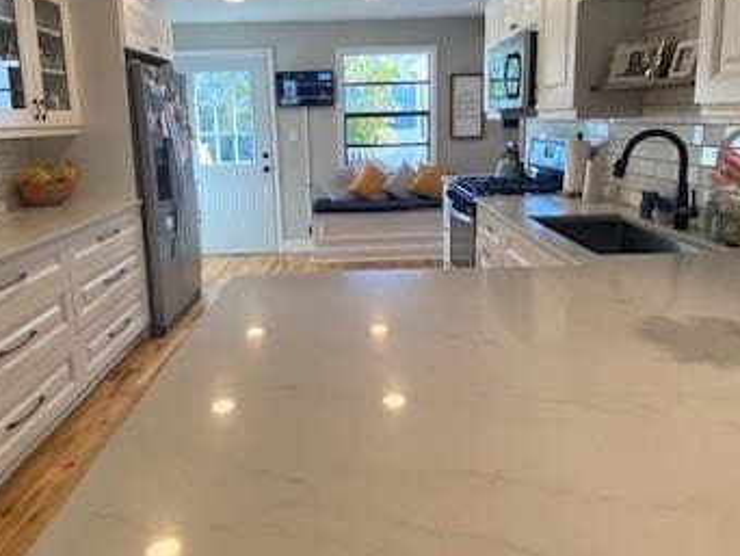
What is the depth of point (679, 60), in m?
2.184
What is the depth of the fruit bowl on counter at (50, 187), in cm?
332.4
